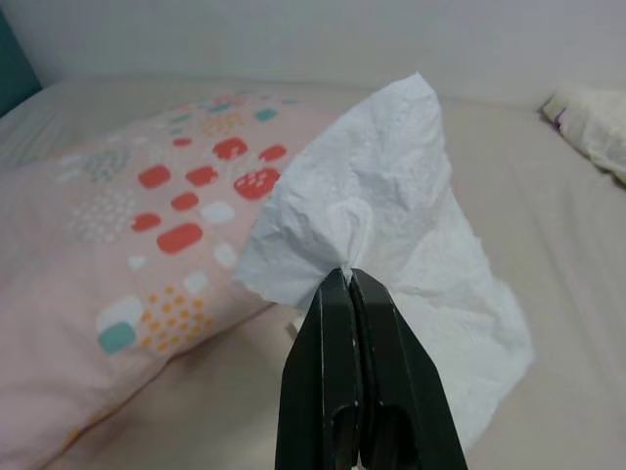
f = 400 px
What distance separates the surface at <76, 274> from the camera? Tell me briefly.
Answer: Relative to the camera, the surface at <76, 274> sits at a depth of 0.305 metres.
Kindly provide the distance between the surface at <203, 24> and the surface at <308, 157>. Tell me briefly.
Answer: distance from the surface at <203, 24> to the surface at <308, 157> is roughly 0.796 metres
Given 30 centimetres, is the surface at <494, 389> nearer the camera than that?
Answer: Yep.
